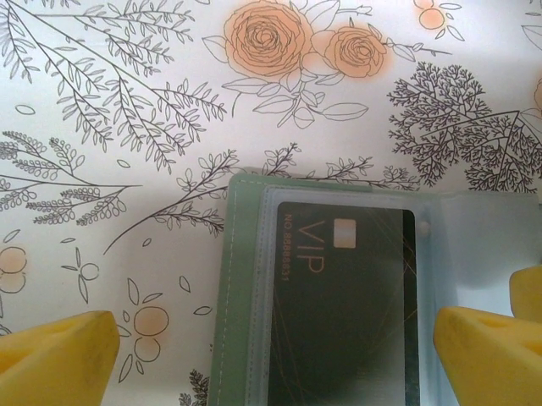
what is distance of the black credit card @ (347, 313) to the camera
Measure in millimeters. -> About 119mm from the camera.
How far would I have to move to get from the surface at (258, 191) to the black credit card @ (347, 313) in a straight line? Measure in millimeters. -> Around 56mm.
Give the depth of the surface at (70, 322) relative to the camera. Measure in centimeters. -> I'd estimate 8.3cm.
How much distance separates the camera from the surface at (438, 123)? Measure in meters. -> Maybe 0.147m.
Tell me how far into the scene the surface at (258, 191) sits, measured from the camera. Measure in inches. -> Maybe 5.0in.
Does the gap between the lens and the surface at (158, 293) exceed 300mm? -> no
